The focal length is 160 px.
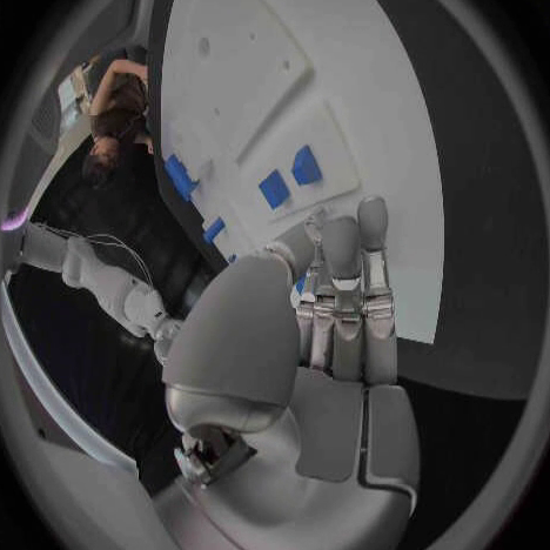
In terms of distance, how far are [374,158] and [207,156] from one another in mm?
187

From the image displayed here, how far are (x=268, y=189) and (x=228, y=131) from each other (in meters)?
0.067

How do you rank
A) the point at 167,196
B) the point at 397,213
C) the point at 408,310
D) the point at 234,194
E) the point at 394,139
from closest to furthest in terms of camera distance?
the point at 394,139 < the point at 397,213 < the point at 408,310 < the point at 234,194 < the point at 167,196

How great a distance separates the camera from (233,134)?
123mm

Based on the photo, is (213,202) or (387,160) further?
(213,202)

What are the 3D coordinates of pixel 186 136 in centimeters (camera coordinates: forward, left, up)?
(16.4, 12.0, 14.7)

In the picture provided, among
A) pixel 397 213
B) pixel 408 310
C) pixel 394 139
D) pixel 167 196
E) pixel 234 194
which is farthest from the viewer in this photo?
pixel 167 196

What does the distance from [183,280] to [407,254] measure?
1.094m

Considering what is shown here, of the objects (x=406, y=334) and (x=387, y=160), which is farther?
(x=406, y=334)

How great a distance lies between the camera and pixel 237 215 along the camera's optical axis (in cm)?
22.6

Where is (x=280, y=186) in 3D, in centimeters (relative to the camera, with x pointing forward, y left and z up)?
(12.3, -0.4, 5.8)

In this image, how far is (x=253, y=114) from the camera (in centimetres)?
9.8

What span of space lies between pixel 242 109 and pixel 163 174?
1.420ft

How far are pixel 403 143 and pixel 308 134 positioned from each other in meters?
0.059

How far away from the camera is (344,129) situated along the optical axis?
7.6 cm

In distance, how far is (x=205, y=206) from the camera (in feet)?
0.942

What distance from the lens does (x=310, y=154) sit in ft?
0.307

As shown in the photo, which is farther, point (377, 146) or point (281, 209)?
point (281, 209)

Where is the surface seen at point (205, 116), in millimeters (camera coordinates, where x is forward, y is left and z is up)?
(129, 76, 135)

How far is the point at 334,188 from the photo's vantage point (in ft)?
0.337

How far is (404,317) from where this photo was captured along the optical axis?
0.456 ft

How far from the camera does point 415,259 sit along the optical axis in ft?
0.316

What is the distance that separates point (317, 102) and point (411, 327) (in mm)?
197
